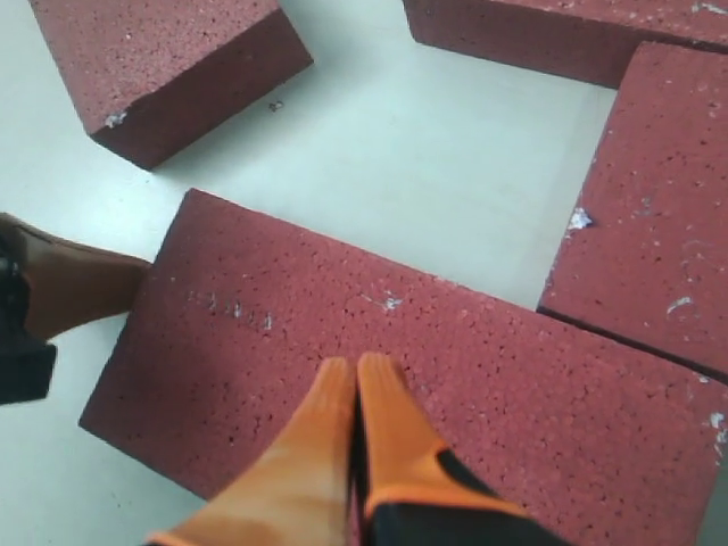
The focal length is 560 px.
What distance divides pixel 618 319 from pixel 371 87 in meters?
0.177

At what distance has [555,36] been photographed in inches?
10.05

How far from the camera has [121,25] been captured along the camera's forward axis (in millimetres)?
296

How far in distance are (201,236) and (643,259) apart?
7.24 inches

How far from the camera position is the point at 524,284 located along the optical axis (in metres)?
0.263

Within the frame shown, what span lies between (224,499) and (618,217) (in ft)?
0.628

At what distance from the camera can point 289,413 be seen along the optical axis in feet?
0.743

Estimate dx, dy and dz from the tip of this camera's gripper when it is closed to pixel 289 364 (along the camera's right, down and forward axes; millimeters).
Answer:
(-30, 16, 111)

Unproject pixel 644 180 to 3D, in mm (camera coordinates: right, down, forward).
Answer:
(108, -26, 216)

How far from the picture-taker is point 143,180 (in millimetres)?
331

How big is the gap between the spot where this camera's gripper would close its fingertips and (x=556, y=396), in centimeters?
11.4

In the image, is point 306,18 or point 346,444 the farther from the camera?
point 306,18

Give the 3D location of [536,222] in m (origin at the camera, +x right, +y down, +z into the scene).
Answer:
(0.083, -0.013, 0.269)

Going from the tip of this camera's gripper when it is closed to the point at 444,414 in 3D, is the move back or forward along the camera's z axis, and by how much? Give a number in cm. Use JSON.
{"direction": "forward", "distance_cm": 9.2}

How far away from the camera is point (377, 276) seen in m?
0.231

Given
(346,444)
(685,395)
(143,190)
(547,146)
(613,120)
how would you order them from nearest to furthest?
(346,444) < (685,395) < (613,120) < (547,146) < (143,190)

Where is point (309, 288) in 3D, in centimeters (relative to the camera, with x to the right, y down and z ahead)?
(-2.2, 1.7, 23.7)

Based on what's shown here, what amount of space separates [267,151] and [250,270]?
9.4 centimetres

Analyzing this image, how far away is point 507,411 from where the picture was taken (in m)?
0.209

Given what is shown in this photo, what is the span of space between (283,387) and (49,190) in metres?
0.219

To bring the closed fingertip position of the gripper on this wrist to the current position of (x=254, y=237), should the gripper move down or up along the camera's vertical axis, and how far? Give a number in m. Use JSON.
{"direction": "up", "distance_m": 0.037}

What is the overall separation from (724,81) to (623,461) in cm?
14.8

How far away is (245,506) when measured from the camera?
0.066 metres

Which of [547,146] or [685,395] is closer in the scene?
[685,395]

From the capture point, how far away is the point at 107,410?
0.246 meters

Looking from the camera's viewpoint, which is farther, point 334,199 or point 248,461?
point 334,199

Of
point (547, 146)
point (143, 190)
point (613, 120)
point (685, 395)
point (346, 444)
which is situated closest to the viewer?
point (346, 444)
